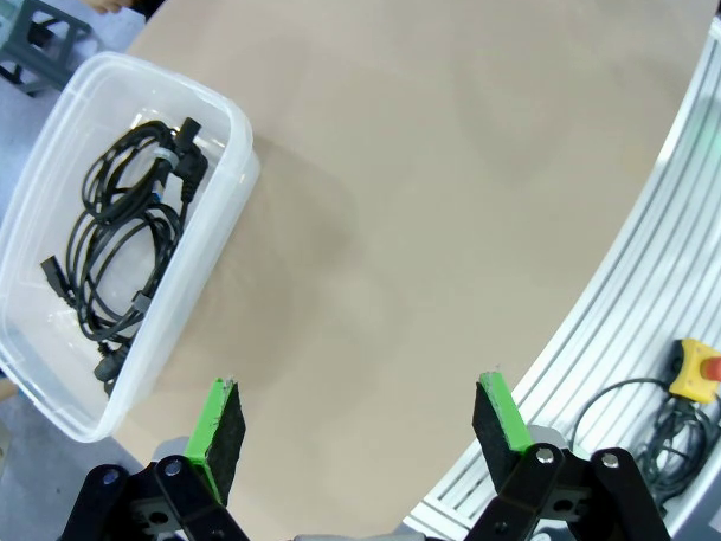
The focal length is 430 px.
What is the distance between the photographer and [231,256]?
42.0 cm

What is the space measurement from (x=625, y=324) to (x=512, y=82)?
0.37 m

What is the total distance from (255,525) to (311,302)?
0.866ft

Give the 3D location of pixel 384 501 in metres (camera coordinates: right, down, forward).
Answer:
(0.025, 0.240, 0.403)

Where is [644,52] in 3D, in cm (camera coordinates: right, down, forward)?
(34.2, -26.4, 38.9)

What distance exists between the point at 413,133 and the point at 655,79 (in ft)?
1.02

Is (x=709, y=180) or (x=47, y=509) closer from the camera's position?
(x=709, y=180)

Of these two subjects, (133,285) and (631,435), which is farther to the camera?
(631,435)

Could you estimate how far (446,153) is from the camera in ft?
1.33

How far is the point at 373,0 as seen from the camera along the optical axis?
41.5 centimetres

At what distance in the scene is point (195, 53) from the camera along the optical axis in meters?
0.43

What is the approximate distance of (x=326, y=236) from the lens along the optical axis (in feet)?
1.35

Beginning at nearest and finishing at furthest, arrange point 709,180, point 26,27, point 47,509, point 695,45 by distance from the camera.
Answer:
point 695,45, point 709,180, point 26,27, point 47,509

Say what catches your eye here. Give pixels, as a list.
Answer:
- clear bin [217, 239]

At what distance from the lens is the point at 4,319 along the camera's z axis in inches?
13.66

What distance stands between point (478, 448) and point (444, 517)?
0.399 ft

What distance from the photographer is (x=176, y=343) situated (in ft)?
1.39

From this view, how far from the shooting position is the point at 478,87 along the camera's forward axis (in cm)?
40.4
